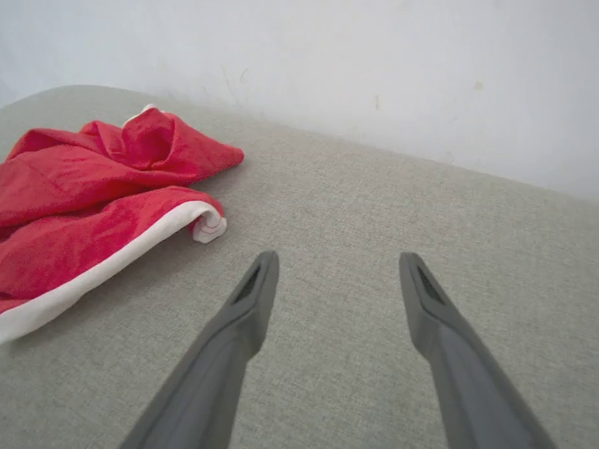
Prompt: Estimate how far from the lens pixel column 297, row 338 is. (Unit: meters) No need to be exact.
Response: 0.18

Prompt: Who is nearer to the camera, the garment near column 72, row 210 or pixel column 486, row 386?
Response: pixel column 486, row 386

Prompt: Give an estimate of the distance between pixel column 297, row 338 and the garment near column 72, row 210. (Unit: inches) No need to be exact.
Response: 7

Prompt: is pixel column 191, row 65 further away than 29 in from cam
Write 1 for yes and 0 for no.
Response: 0

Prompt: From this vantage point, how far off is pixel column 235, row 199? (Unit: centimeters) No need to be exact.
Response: 28

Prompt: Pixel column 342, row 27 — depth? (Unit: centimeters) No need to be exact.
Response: 40

